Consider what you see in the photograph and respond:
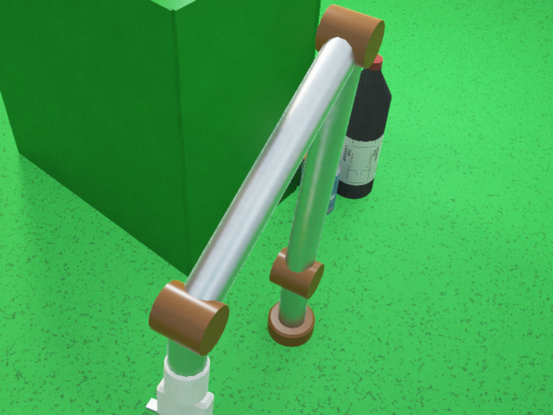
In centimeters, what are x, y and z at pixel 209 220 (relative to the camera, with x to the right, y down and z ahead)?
(-11.6, 2.2, 117.2)

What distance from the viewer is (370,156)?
1.310m

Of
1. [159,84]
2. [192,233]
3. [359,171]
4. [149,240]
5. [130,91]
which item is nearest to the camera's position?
[159,84]

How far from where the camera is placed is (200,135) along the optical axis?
3.343 feet

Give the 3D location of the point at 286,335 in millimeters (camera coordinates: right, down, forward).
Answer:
(16, 212, 1114)

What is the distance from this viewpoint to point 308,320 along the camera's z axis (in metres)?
1.135

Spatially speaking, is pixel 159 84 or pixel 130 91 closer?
pixel 159 84

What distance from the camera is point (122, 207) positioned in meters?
1.248

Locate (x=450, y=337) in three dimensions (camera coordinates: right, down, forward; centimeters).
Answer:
(30.1, 22.5, 116.8)

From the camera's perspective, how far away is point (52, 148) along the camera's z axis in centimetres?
130.6

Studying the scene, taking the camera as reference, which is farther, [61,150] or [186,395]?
[61,150]

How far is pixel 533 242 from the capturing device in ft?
4.372

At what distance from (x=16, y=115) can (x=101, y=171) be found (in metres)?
0.252

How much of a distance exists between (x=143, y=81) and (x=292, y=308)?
42.0 cm

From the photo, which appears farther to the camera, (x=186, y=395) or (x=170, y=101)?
(x=170, y=101)

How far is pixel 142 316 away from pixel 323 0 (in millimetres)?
1160

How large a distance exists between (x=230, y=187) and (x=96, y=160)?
25.0 cm

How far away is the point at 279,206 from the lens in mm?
1364

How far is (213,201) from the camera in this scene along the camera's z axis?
1151mm

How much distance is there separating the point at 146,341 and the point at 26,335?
20.0 centimetres

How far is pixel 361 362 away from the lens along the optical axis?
112.5cm

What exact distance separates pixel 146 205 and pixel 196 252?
0.121 metres

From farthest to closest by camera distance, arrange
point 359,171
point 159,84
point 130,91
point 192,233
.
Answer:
point 359,171, point 192,233, point 130,91, point 159,84
